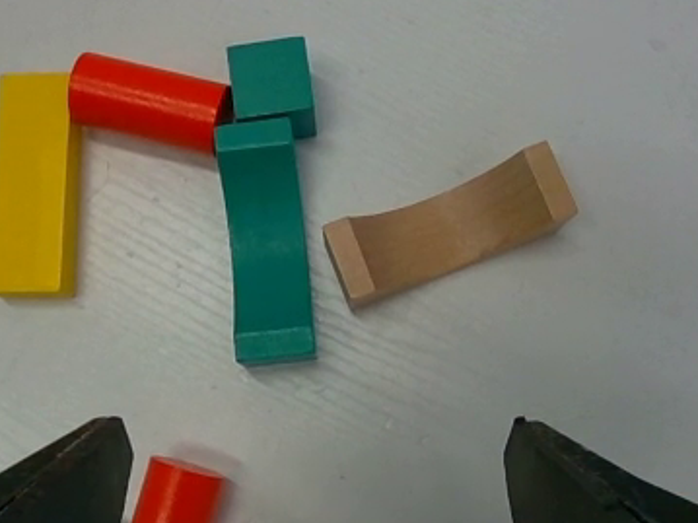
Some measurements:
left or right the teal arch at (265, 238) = left
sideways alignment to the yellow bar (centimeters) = left 9.3
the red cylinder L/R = left
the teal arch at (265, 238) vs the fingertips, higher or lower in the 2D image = higher
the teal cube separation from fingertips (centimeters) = 13.5
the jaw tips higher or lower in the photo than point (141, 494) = higher
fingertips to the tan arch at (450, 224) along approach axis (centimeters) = 10.7
